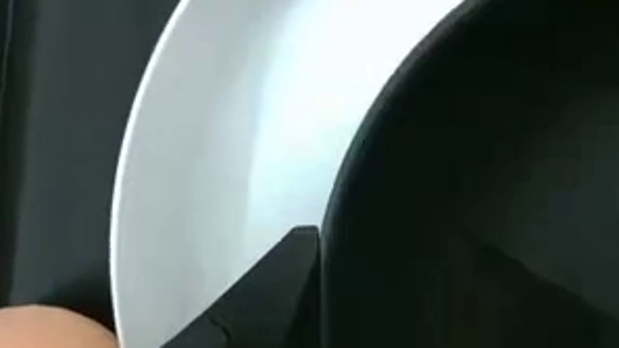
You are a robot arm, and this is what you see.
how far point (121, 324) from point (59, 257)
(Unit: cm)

5cm or so.

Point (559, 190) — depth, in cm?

Its depth is about 18cm.

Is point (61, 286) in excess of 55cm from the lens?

no

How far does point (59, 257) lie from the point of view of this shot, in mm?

About 250mm.

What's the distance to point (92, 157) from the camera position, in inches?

I'd estimate 10in.

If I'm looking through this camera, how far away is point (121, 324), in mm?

Maybe 211mm.

